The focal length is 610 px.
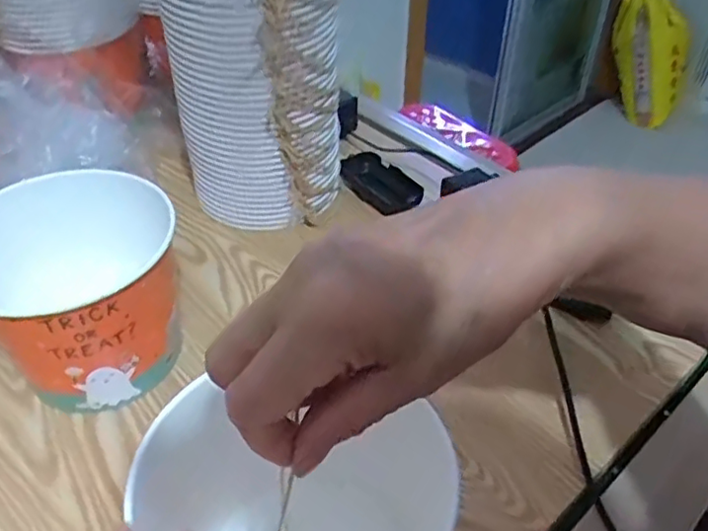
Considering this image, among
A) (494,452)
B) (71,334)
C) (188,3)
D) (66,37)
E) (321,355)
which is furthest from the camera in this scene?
(66,37)

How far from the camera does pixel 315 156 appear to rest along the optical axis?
644 millimetres

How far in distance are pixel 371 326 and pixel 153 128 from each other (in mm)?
658

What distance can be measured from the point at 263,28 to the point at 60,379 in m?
0.328

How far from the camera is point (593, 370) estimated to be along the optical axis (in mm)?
553

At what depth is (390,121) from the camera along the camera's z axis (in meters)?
0.878

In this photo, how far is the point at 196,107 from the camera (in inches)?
24.04

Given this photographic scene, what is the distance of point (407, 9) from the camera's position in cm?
156.8

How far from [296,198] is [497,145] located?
64.0 cm

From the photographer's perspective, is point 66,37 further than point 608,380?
Yes

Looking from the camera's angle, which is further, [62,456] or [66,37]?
[66,37]

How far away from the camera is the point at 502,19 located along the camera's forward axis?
96.04 inches

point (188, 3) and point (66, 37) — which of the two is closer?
point (188, 3)

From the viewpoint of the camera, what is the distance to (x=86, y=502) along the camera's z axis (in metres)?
0.437

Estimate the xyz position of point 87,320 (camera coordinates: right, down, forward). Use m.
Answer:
(-0.182, 0.037, 0.419)

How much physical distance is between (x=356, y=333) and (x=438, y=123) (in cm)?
110.7

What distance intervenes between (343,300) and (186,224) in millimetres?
529

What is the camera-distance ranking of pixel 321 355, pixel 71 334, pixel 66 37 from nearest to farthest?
1. pixel 321 355
2. pixel 71 334
3. pixel 66 37

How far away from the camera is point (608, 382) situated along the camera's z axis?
55.7cm

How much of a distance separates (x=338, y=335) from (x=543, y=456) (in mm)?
346

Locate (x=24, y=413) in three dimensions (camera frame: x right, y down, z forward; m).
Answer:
(-0.267, 0.120, 0.497)

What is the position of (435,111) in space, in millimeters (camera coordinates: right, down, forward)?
(167, -316, 1252)

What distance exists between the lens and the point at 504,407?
49.8 cm
